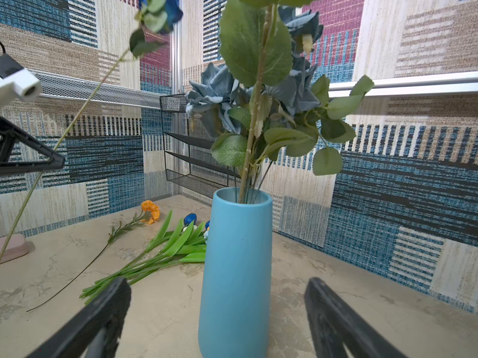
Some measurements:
the blue vase near 235,296 L-R distance from jaws: 2.3 centimeters right
Cam view up-or-down from the gripper's centerline for the blue vase near 235,296: down
